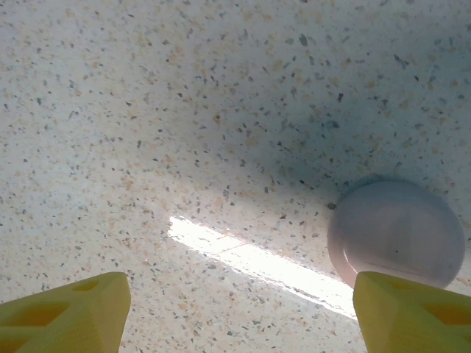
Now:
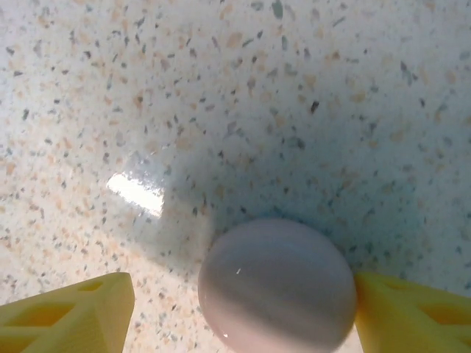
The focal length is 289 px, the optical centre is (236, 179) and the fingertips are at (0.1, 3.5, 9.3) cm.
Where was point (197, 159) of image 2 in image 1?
[263, 151]
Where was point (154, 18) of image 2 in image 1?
[222, 63]
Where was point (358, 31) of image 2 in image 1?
[360, 42]
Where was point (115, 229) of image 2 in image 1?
[208, 215]
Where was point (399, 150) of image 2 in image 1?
[408, 114]
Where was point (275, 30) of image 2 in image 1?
[304, 53]
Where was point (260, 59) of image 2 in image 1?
[297, 74]
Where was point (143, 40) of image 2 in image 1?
[216, 78]
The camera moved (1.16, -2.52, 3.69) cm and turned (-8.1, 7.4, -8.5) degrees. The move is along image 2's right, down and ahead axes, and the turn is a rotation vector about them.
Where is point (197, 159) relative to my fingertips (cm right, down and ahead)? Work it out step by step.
Match in image 1: (263, 151)
Lens distortion: small
With the camera's turn undone = (263, 151) rotated by (8.1, -7.4, 8.5) degrees = (233, 111)
Disparity in y = 111 - 159 = -48 px
Pixels from centre = 111 - 179 = -68 px
Depth = (focal length * move down - pixels from centre * move ahead) / disparity = (289 * (-2.52) - (-68) * 3.69) / (-48) = (-728.28 - (-250.92)) / (-48) = -477.36 / (-48) = 9.9 cm
Right of the camera = (x - centre x) * depth / focal length = (197 - 236) * 9.9 / 289 = -1.3 cm
Down from the camera = (y - centre y) * depth / focal length = (159 - 179) * 9.9 / 289 = -0.7 cm
From the fingertips = (right, down, depth) - fingertips = (-1.3, -0.7, 9.9) - (0.1, 3.5, 9.3) = (-1.4, -4.2, 0.6) cm
Is that point where the fingertips would close? no
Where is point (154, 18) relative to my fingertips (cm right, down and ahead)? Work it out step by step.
Match in image 1: (222, 63)
Lens distortion: small
With the camera's turn undone = (222, 63) rotated by (8.1, -7.4, 8.5) degrees = (204, 7)
Disparity in x = 204 - 154 = 50 px
Pixels from centre = 204 - 236 = -32 px
Depth = (focal length * move right - pixels from centre * move ahead) / disparity = (289 * 1.16 - (-32) * 3.69) / 50 = (335.24 - (-118.08)) / 50 = 453.32 / 50 = 9.1 cm
Right of the camera = (x - centre x) * depth / focal length = (154 - 236) * 9.1 / 289 = -2.6 cm
Down from the camera = (y - centre y) * depth / focal length = (18 - 179) * 9.1 / 289 = -5.1 cm
From the fingertips = (right, down, depth) - fingertips = (-2.6, -5.1, 9.1) - (0.1, 3.5, 9.3) = (-2.7, -8.6, -0.2) cm
Is that point where the fingertips would close? no
